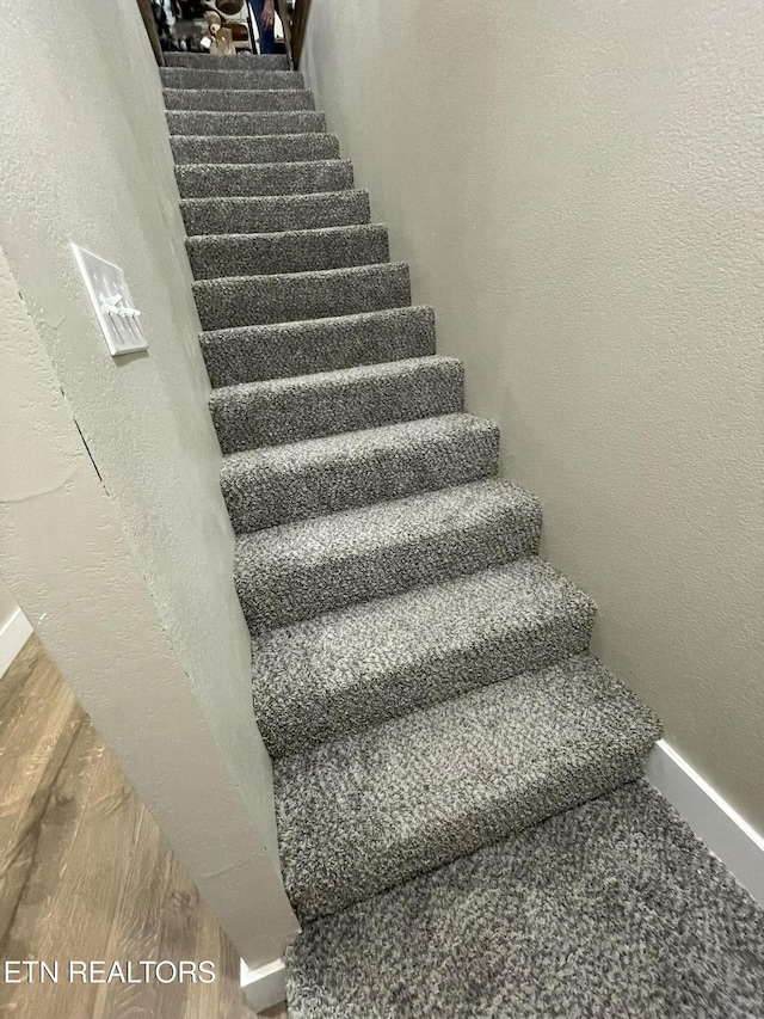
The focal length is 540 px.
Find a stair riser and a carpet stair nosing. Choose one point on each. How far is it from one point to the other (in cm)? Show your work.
Stair riser: at (456, 841), depth ≈ 105.8 cm
Carpet stair nosing: at (453, 781), depth ≈ 107.9 cm
Offset across the image ≈ 10.7 cm
Depth offset = 107.9 - 105.8 = 2.1 cm
Total distance = √(offset across the image² + depth offset²) = √(10.7² + 2.1²) = 10.9 cm
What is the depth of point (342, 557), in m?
1.289
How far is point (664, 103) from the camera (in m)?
0.879
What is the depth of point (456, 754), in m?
1.133
